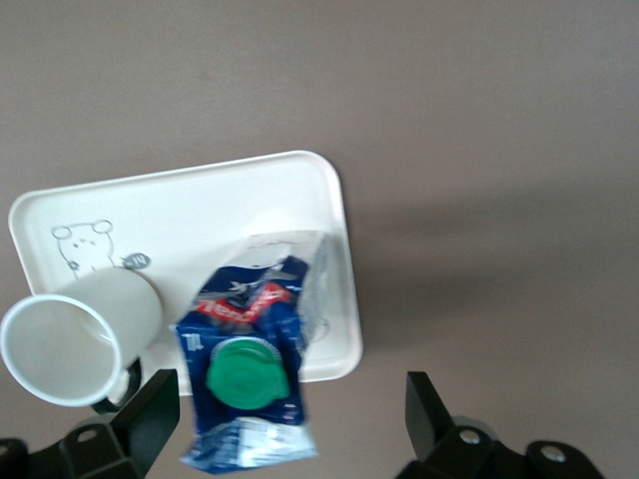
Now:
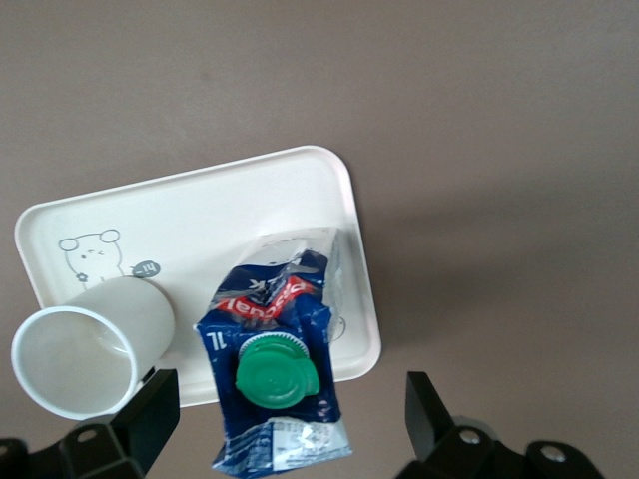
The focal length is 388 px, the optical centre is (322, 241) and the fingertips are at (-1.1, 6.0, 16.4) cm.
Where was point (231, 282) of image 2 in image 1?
[213, 283]
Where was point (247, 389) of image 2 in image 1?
[218, 389]
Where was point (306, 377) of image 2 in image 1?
[275, 381]
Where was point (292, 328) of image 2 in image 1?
[265, 334]
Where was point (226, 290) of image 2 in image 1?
[208, 291]
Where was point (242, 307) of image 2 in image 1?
[220, 310]
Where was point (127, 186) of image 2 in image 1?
[121, 179]
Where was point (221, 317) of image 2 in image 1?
[199, 320]
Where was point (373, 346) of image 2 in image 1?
[354, 348]
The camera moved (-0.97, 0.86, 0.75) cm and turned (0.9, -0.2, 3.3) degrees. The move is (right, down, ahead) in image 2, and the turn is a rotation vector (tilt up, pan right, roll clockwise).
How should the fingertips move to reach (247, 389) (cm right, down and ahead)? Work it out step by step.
Same point in image 1: (218, 389)
Lens distortion: small
Without the rotation = (218, 389) rotated by (-0.9, 0.2, -3.3) degrees = (228, 402)
Disparity in x = 228 - 247 = -19 px
Pixels from centre = 228 - 322 = -94 px
Depth = (focal length · move right - pixels from centre · move ahead) / disparity = (388 · (-0.97) - (-94) · 0.75) / (-19) = (-376.36 - (-70.5)) / (-19) = -305.86 / (-19) = 16.1 cm
Right of the camera = (x - centre x) · depth / focal length = (247 - 322) · 16.1 / 388 = -3.1 cm
Down from the camera = (y - centre y) · depth / focal length = (389 - 241) · 16.1 / 388 = 6.1 cm
From the fingertips = (right, down, depth) - fingertips = (-3.1, 6.1, 16.1) - (-1.1, 6.0, 16.4) = (-2.0, 0.1, -0.3) cm
Would the fingertips close on that exact spot? maybe
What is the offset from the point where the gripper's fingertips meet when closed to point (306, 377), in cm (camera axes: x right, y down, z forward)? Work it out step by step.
Same point in image 1: (275, 381)
Lens distortion: small
Without the rotation = (275, 381) rotated by (-0.9, 0.2, -3.3) degrees = (284, 390)
Disparity in x = 284 - 306 = -22 px
Pixels from centre = 284 - 322 = -38 px
Depth = (focal length · move right - pixels from centre · move ahead) / disparity = (388 · (-0.97) - (-38) · 0.75) / (-22) = (-376.36 - (-28.5)) / (-22) = -347.86 / (-22) = 15.8 cm
Right of the camera = (x - centre x) · depth / focal length = (306 - 322) · 15.8 / 388 = -0.7 cm
Down from the camera = (y - centre y) · depth / focal length = (377 - 241) · 15.8 / 388 = 5.5 cm
From the fingertips = (right, down, depth) - fingertips = (-0.7, 5.5, 15.8) - (-1.1, 6.0, 16.4) = (0.4, -0.5, -0.6) cm
Would the fingertips close on that exact spot? yes
